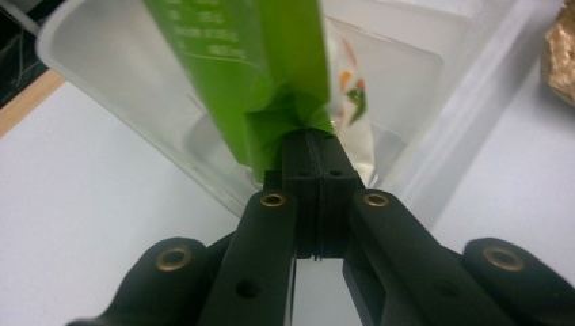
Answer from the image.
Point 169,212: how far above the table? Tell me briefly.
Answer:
It's 0.000 m up.
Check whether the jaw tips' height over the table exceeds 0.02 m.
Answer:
Yes.
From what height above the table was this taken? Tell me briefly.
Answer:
The camera is at 0.154 m.
